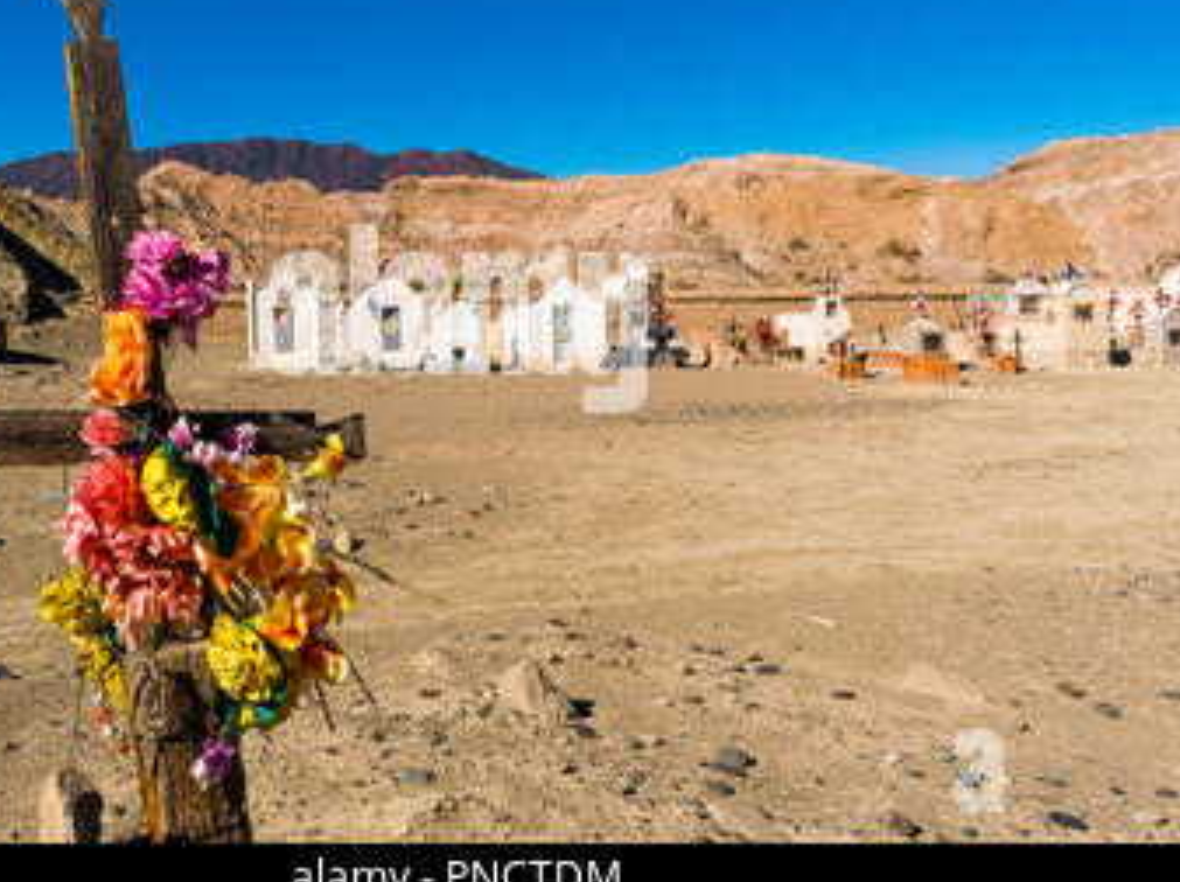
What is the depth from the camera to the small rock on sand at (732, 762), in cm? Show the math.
Edge pixels: (713, 754), (754, 768)
True span across the line of sight ≈ 21.5 cm
Span in the image = sqrt((754 - 713)^2 + (768 - 754)^2) = 43 px
Focal length ≈ 980 px
Distance from the camera = focal length * true span / span in the image = 980 * 21.5 / 43 = 490.0 cm
